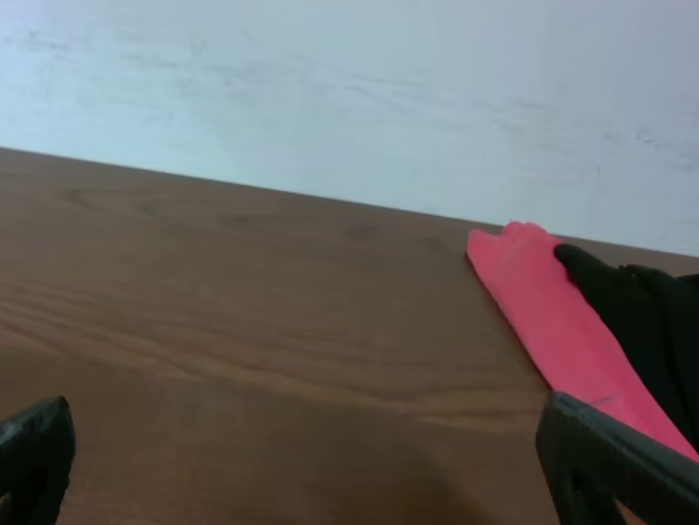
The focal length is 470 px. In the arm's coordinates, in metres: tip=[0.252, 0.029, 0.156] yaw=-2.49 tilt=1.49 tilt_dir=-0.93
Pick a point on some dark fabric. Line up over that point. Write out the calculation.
Dark fabric: at (692, 334)
Going straight down, the gripper lands: below the image
Offset right in the image ≈ 0.330 m
Offset up in the image ≈ 0.239 m
Image right, in the arm's axes = (cos(yaw), sin(yaw)) = (cos(-2.49), sin(-2.49)) = (-0.795, -0.606)
Image up, in the arm's axes = (-sin(yaw), cos(yaw)) = (0.606, -0.795)
Move = offset right × image right + offset up × image up = 0.330 × (-0.795, -0.606) + 0.239 × (0.606, -0.795) = (-0.118, -0.390) m
Goal = tip + move = (0.252, 0.029) + (-0.118, -0.390) = (0.134, -0.361) m
Length of the move = √((-0.118)² + (-0.390)²) = 0.407 m
Lined up to begin with (within 0.02 m)? 0.407 ≥ 0.02, so no
